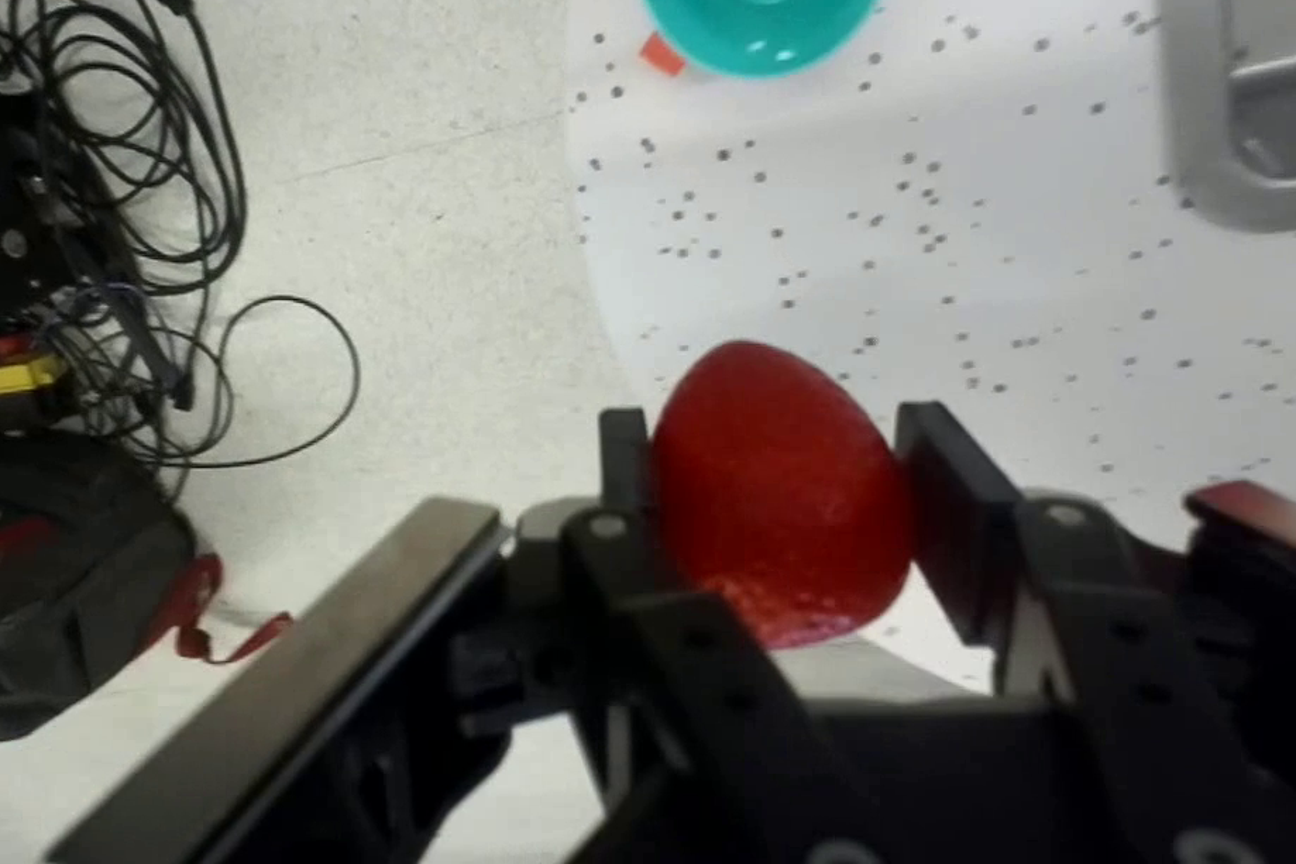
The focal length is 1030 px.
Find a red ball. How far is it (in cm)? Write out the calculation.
Location: (781, 495)
Endpoints: (674, 393), (888, 606)
Apparent size = sqrt((888 - 674)^2 + (606 - 393)^2) = 302 px
Physical size: about 4.7 cm
Depth = focal length * physical size / apparent size = 1030 * 4.7 / 302 = 16.0 cm
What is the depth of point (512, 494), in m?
1.041
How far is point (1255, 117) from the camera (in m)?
0.299
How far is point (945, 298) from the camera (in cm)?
30.6
